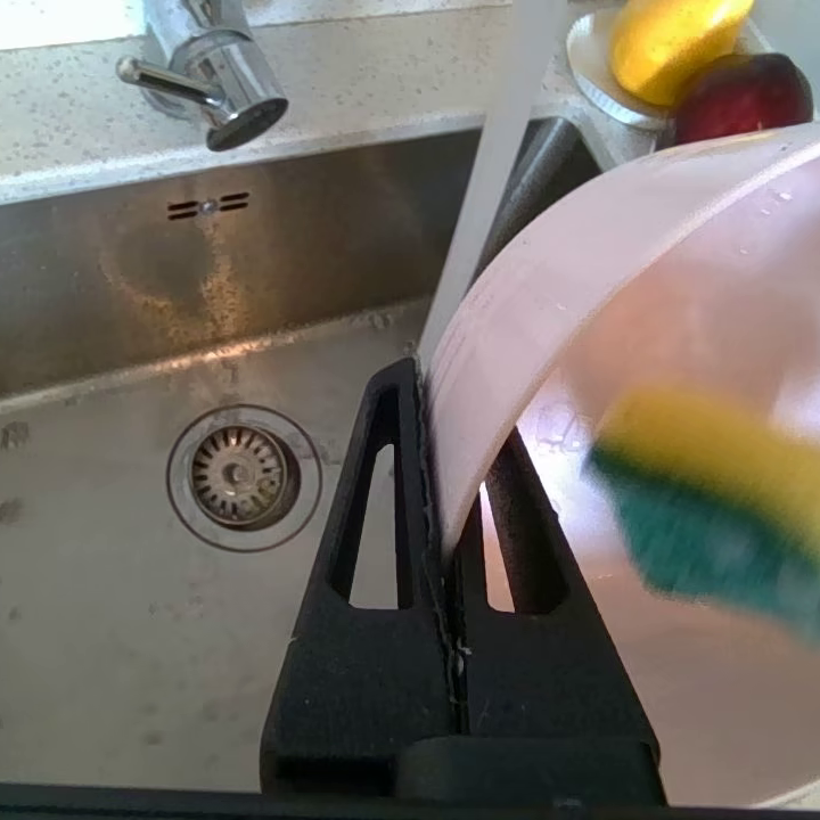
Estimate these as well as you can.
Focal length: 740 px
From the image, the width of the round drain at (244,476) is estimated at 11.9 centimetres.
